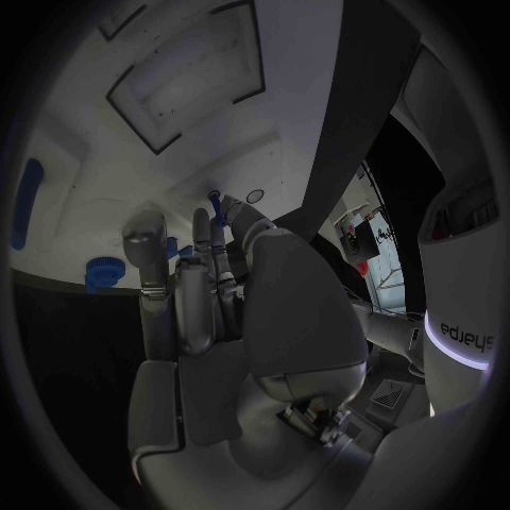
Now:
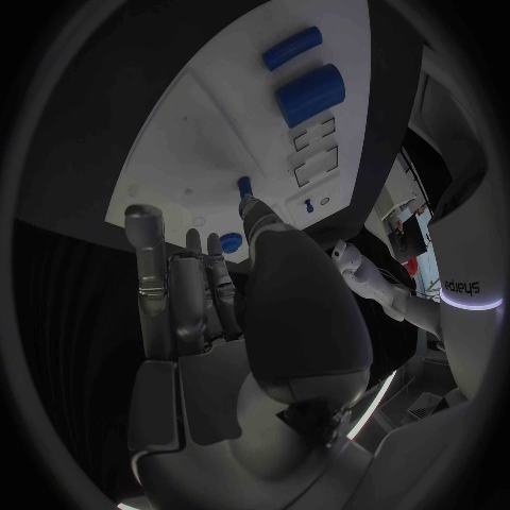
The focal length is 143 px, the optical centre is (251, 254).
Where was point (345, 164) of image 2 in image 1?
[295, 115]
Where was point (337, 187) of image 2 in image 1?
[278, 169]
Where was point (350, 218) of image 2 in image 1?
[301, 224]
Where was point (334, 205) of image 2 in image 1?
[275, 205]
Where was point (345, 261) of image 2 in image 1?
hidden
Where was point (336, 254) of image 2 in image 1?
hidden
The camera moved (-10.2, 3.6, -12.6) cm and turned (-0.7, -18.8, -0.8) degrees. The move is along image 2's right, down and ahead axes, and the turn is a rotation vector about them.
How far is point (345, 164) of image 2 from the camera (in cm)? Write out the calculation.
Same point in image 1: (295, 115)
Lens distortion: too large to triangulate
Depth ≈ 20.2 cm
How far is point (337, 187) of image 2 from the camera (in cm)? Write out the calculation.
Same point in image 1: (278, 169)
Lens distortion: too large to triangulate
Depth ≈ 24.7 cm
